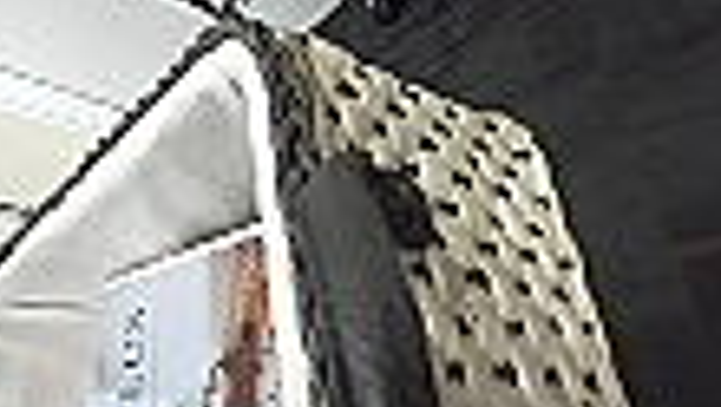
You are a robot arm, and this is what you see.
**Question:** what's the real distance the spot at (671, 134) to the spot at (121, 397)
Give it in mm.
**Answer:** 985 mm

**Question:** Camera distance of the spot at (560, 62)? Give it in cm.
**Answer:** 123.2 cm

